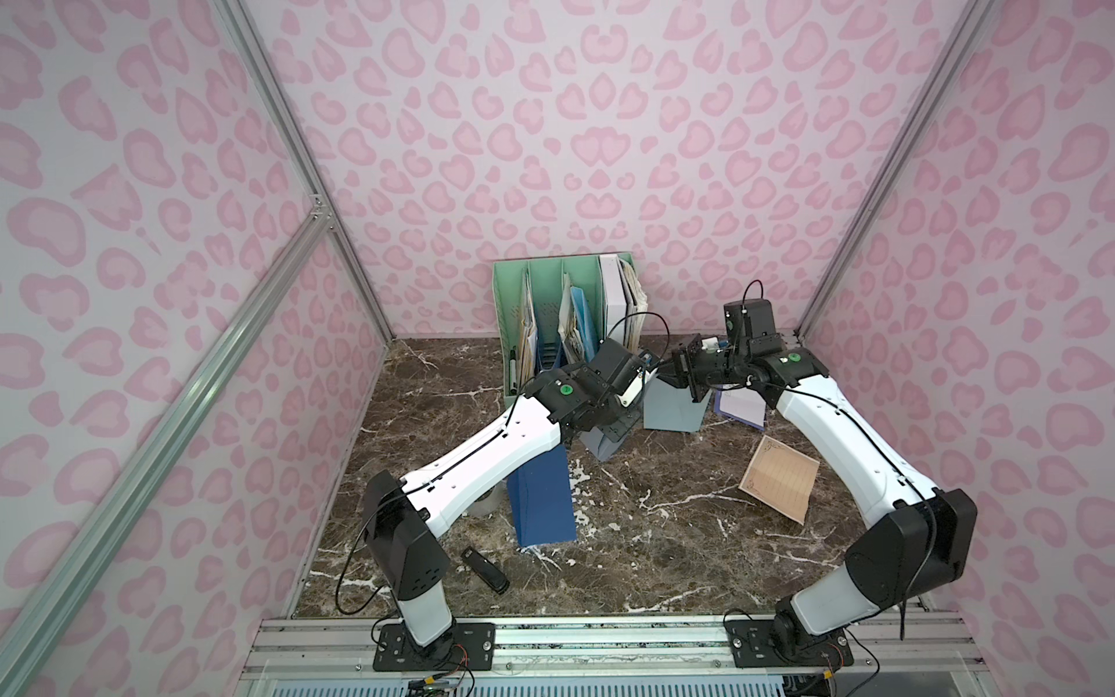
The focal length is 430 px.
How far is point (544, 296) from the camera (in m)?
1.074
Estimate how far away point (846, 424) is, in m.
0.505
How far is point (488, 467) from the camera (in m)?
0.473
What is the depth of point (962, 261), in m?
0.772
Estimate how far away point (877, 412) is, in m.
0.987
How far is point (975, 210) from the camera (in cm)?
75.0
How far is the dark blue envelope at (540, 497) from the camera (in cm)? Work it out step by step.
Opposite edges: (511, 501), (570, 493)
Real span ≈ 12.7 cm
Apparent span = √((570 - 511)² + (501 - 493)²) = 60 px
Depth = focal length × real span / apparent span = 430 × 12.7 / 60 = 91.0 cm
